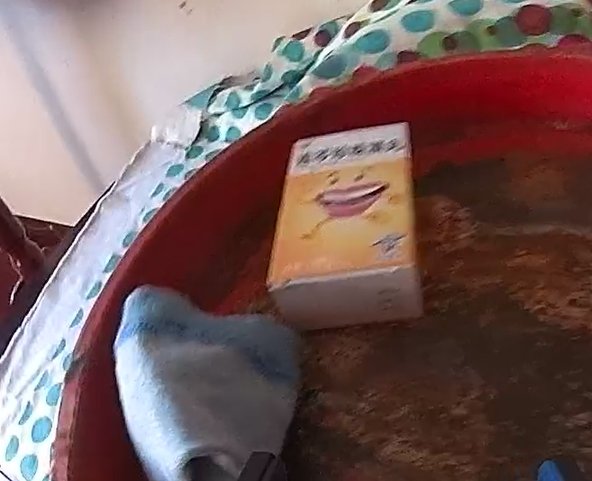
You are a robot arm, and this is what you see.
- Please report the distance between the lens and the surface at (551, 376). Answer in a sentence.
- The distance between the lens and the surface at (551, 376) is 16.4 cm.
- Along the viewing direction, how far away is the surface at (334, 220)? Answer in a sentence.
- The distance between the lens and the surface at (334, 220) is 20.3 cm.
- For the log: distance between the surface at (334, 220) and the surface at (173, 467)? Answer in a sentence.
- distance from the surface at (334, 220) to the surface at (173, 467) is roughly 10.6 cm
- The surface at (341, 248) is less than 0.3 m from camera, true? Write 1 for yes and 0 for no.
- 1
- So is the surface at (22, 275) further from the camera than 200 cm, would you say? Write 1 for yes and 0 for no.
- 0
